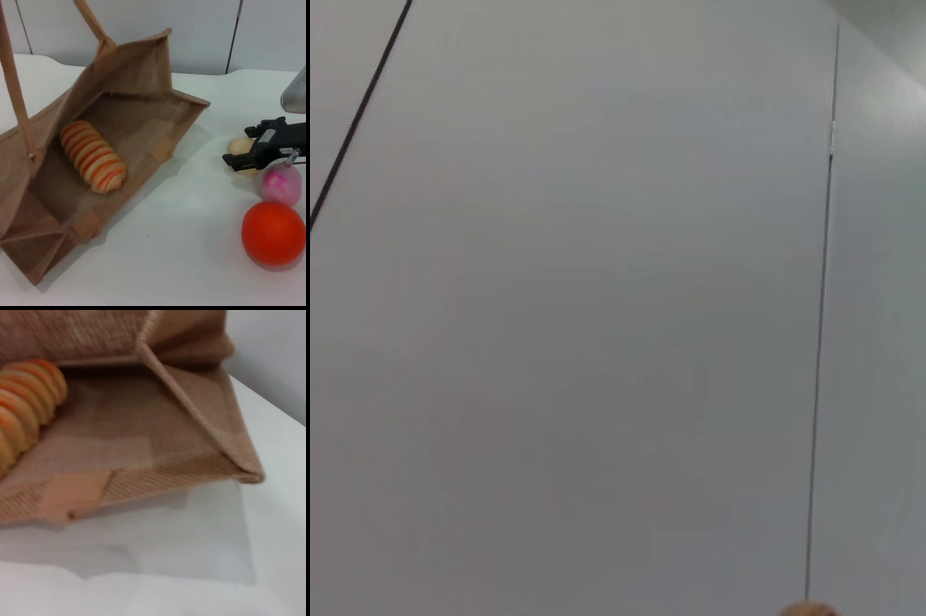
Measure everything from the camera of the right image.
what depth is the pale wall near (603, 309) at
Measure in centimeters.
about 50.6 cm

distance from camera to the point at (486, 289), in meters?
about 0.455 m

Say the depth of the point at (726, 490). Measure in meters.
about 0.524 m

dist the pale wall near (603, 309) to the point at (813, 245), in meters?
about 0.257 m

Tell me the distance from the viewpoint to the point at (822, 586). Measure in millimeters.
about 555 mm

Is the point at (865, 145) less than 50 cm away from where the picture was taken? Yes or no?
no

